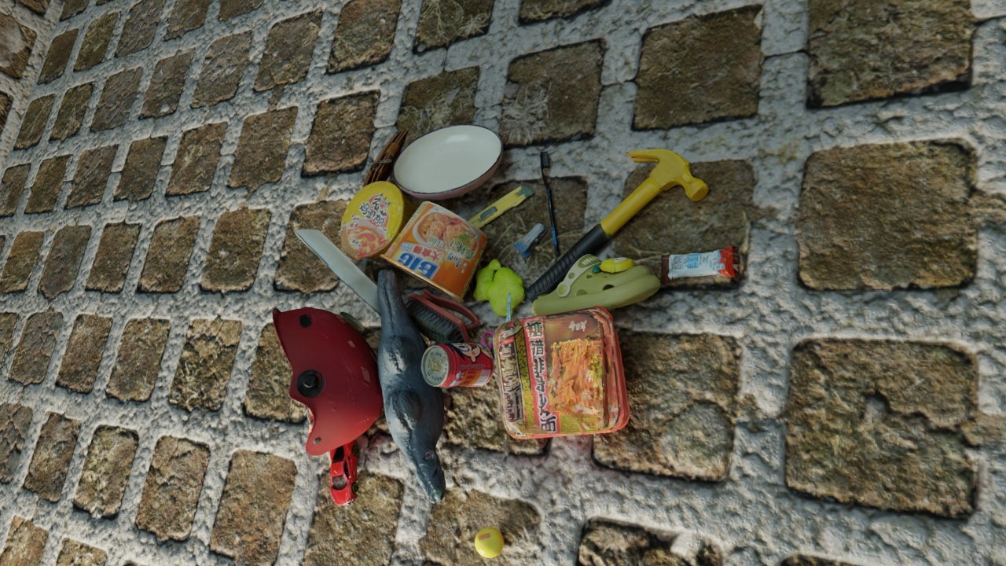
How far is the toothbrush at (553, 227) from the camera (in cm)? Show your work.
Edge pixels: (544, 149), (555, 257)
Actual size across the line of sight ~ 17.0 cm
Apparent size = sqrt((555 - 544)**2 + (257 - 149)**2) = 109 px
Focal length ~ 720 px
Distance = focal length * actual size / apparent size = 720 * 17.0 / 109 = 112.3 cm
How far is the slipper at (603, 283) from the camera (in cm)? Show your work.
Edge pixels: (534, 300), (658, 290)
Actual size across the line of sight ~ 17.2 cm
Apparent size = sqrt((658 - 534)**2 + (300 - 290)**2) = 124 px
Distance = focal length * actual size / apparent size = 720 * 17.2 / 124 = 99.9 cm
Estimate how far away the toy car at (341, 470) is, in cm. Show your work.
Edge pixels: (344, 445), (341, 506)
Actual size across the line of sight ~ 10.1 cm
Apparent size = sqrt((344 - 341)**2 + (506 - 445)**2) = 61 px
Distance = focal length * actual size / apparent size = 720 * 10.1 / 61 = 119.2 cm
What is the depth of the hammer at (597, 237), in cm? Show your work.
Edge pixels: (525, 295), (706, 184)
Actual size across the line of sight ~ 31.0 cm
Apparent size = sqrt((706 - 525)**2 + (295 - 184)**2) = 212 px
Distance = focal length * actual size / apparent size = 720 * 31.0 / 212 = 105.3 cm
